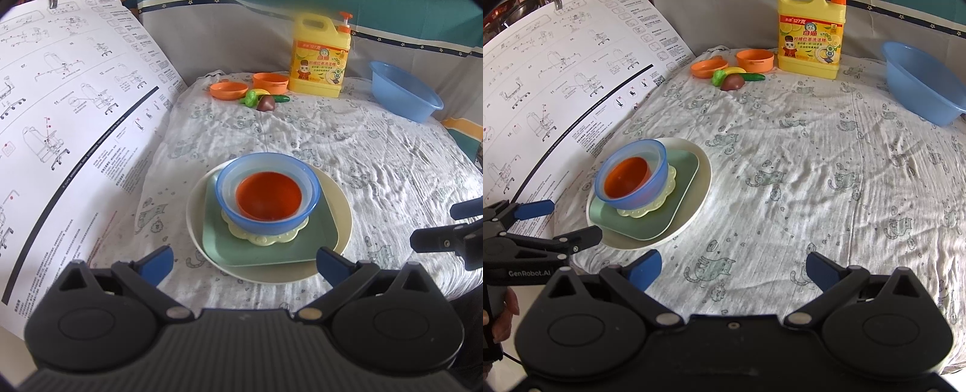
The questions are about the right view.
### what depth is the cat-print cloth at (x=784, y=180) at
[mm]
282

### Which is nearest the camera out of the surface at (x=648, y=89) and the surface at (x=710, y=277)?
surface at (x=710, y=277)

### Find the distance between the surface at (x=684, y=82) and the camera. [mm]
478

